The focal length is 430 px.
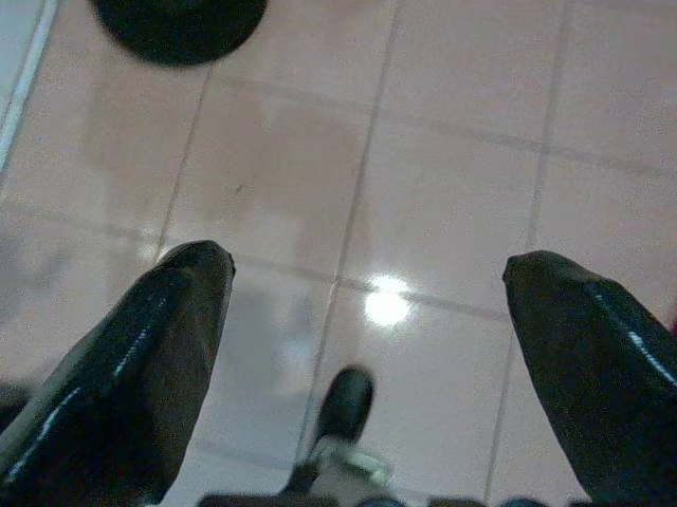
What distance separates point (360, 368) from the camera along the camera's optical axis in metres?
0.630

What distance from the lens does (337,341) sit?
2.075 ft

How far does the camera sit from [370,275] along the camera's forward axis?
65.2 cm

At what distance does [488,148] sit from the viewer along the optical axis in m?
0.675

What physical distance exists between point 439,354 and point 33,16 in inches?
32.79

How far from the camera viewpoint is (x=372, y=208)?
0.670 meters

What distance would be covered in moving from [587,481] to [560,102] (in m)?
0.742

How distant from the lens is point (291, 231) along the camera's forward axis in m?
0.664

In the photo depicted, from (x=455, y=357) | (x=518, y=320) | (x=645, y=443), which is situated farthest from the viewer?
(x=455, y=357)

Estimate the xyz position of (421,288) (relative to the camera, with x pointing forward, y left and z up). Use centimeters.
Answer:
(64.6, -12.3, -6.1)

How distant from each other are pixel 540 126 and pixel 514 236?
0.183m

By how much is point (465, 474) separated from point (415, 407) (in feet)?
0.375

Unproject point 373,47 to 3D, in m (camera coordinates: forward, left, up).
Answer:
(0.693, -0.056, 0.325)

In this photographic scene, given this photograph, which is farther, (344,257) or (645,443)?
(344,257)

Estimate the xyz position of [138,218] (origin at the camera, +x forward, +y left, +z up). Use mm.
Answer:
(662, 310, 46)

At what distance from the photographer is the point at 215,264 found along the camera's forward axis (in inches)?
3.46

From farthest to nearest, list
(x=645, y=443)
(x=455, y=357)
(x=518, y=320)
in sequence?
(x=455, y=357), (x=518, y=320), (x=645, y=443)

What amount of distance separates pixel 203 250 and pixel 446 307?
23.00 inches

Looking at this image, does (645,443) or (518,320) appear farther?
(518,320)

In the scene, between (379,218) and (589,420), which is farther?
(379,218)

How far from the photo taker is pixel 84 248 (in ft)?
2.138

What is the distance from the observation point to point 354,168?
2.214ft

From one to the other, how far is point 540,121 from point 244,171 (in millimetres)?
473
